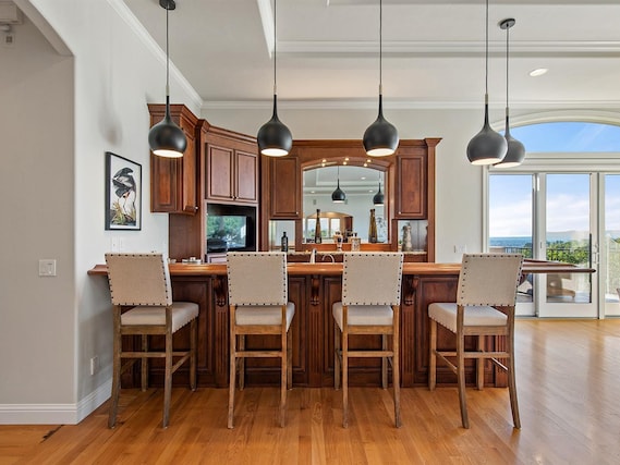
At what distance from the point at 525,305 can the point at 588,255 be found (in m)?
1.17

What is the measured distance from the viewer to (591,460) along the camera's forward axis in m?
1.81

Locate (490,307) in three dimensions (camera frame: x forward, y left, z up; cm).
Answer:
(248, -138, -57)

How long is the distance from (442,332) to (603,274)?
12.7 feet

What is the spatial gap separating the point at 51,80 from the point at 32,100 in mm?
190

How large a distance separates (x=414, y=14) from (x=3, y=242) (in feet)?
12.1

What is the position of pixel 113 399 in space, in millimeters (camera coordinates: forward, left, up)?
(2227, 1273, -1086)

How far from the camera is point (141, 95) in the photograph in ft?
10.8

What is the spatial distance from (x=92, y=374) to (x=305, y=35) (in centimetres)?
349

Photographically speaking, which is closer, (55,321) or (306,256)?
(55,321)

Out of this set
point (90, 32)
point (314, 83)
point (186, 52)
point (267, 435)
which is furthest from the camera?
point (314, 83)

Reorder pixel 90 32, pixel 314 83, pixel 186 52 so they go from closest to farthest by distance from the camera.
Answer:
1. pixel 90 32
2. pixel 186 52
3. pixel 314 83

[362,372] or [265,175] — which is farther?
[265,175]

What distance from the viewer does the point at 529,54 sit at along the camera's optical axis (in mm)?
3495

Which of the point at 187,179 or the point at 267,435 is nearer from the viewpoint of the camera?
the point at 267,435

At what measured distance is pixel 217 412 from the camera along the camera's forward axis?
2.39 m

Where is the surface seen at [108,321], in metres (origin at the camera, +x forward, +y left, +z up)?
(2.69, 1.58, -0.70)

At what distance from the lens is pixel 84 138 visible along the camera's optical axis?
95.0 inches

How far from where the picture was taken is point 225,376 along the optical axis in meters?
2.75

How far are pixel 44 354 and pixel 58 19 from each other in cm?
218

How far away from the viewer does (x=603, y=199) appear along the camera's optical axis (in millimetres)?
4734

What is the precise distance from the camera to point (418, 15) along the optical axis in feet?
9.91

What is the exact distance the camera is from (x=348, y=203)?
5.12 meters
